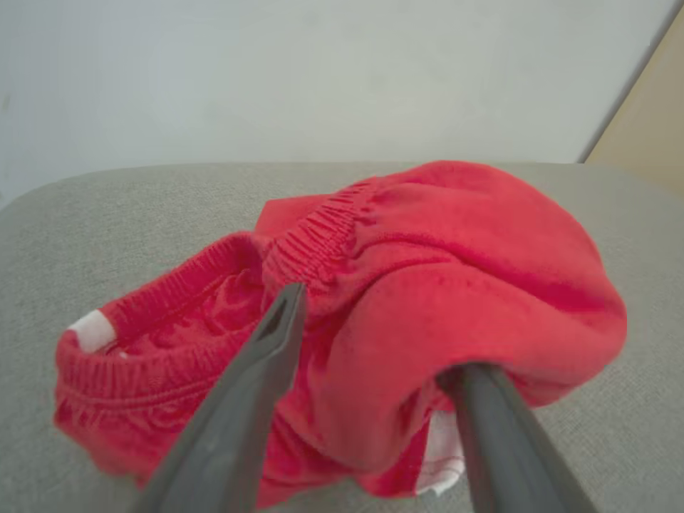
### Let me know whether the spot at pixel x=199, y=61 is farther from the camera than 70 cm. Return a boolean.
false

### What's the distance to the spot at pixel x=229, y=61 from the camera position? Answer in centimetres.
38 cm

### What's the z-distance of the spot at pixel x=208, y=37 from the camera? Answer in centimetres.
36 cm

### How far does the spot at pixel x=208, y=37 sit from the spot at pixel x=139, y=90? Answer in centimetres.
8 cm

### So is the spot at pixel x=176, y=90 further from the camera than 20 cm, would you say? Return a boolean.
true

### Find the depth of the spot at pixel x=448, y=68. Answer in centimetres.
48 cm

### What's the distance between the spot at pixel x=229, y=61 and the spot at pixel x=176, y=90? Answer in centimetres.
6 cm

